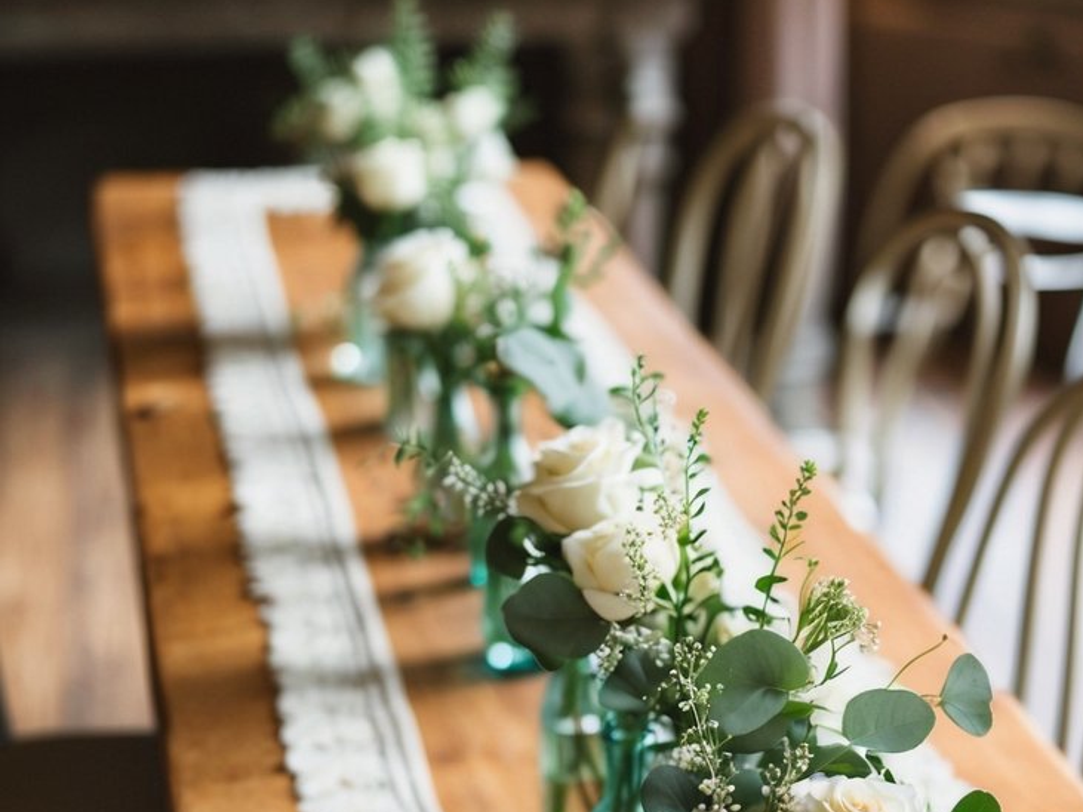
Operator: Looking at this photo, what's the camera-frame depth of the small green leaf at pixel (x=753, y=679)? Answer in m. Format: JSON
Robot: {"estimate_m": 1.553}
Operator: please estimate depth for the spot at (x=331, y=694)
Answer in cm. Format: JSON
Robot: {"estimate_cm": 224.0}
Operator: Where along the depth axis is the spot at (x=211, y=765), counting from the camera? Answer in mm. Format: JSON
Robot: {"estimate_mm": 2120}
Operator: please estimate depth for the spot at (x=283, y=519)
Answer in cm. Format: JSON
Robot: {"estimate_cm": 261.5}
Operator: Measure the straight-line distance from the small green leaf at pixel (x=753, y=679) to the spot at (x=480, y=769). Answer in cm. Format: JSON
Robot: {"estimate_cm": 60.0}
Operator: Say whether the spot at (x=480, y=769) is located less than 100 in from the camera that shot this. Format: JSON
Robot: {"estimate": true}
